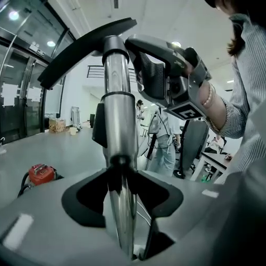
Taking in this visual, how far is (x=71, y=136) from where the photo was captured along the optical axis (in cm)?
230.6

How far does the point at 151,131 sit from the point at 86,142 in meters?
2.057

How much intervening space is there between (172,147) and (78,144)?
2.333m

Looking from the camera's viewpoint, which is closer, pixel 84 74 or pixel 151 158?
pixel 151 158

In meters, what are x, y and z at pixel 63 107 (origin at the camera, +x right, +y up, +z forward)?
(-3.081, 1.178, 2.628)

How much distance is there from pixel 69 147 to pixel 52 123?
1.598 m

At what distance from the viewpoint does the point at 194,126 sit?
1462 mm

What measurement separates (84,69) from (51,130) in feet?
12.452

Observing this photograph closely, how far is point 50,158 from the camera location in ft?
3.304

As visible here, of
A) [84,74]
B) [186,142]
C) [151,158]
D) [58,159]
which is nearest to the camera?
[58,159]

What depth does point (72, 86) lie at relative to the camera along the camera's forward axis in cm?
277.7

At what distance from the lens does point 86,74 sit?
361.1cm

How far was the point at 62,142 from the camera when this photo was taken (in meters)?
1.718

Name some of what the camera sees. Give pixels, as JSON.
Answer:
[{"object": "black floor nozzle", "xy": [81, 49]}, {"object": "chrome wand", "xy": [117, 120]}]

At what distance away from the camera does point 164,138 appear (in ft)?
3.523

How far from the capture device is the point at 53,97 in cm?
211.3

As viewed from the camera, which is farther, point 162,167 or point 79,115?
point 79,115

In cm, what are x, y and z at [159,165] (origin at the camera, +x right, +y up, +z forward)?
(43.3, -52.5, 121.5)
